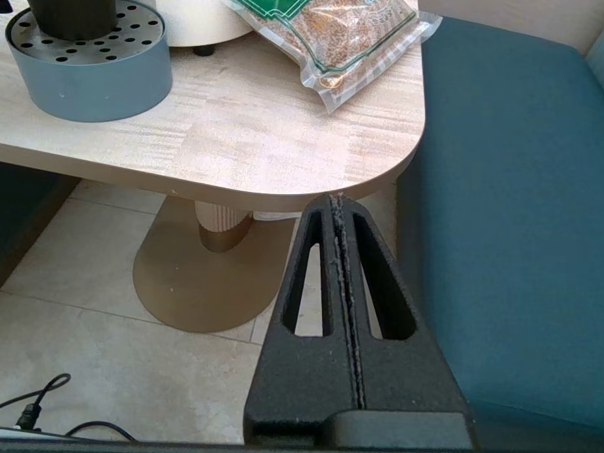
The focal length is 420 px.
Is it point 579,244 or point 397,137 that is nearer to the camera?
point 397,137

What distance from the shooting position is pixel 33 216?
1009mm

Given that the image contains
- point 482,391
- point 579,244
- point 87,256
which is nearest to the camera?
point 482,391

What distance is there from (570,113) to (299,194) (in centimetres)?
86.7

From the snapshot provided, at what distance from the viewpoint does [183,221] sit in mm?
1182

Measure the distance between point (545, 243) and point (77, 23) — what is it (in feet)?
2.263

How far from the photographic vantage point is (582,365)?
551 mm

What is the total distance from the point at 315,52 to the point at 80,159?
8.35 inches

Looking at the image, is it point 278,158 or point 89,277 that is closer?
point 278,158

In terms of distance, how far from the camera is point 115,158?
12.40 inches

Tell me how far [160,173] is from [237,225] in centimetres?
80.4

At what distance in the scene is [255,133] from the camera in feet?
1.143

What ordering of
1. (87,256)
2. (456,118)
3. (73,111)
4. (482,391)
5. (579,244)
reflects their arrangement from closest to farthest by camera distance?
(73,111)
(482,391)
(579,244)
(456,118)
(87,256)

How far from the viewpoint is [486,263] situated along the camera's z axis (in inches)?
25.26

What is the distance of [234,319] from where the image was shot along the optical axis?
102.2cm

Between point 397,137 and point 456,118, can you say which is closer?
point 397,137

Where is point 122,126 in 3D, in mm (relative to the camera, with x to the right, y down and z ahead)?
(-146, -82, 339)

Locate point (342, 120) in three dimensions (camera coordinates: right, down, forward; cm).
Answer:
(3.5, -9.2, 36.8)

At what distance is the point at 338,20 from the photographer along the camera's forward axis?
37.2 cm

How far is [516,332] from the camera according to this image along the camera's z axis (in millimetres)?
574

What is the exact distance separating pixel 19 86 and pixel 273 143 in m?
0.231

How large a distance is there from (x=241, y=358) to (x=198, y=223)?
16.39 inches

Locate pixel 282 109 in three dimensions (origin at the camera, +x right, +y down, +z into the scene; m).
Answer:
(-0.017, -0.103, 0.373)
